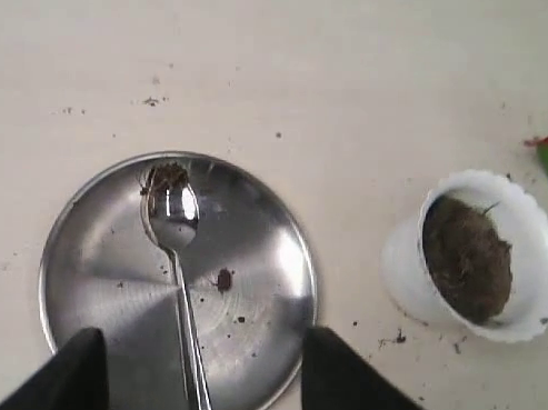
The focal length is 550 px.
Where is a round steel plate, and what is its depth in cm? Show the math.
Pixel: (105, 277)
Edge pixels: (88, 183), (274, 400)
Span in pixels = √((274 - 88)² + (400 - 183)²) = 286 px
Actual span ≈ 20.0 cm
Distance from the camera = focal length · actual span / span in pixels = 550 · 20.0 / 286 = 38.5 cm
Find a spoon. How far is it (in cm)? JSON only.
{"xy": [171, 212], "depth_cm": 39.9}
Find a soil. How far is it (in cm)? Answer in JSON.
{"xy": [468, 257], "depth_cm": 40.9}
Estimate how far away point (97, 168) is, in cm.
39.9
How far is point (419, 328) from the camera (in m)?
0.443
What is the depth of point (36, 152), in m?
0.388
